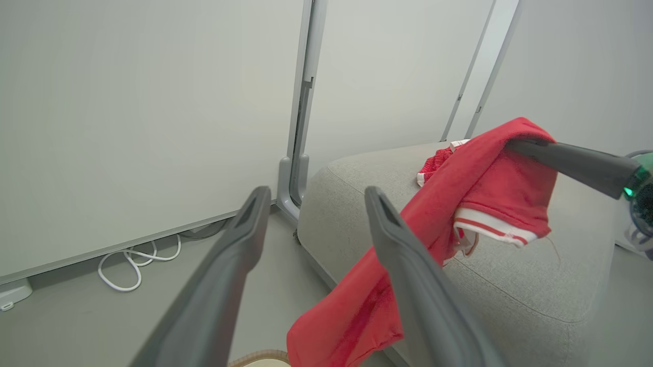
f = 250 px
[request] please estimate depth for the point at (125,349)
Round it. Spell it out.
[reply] Eighteen inches.
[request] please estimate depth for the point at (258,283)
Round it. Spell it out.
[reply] Twenty-six inches.
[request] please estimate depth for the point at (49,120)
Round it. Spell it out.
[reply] Seventeen inches.
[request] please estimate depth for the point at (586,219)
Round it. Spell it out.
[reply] Twenty inches.
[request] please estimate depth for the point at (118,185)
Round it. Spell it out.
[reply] Twenty-two inches.
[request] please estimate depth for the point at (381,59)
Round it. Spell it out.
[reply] Thirty-five inches.
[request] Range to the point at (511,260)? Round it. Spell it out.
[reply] Fourteen inches.
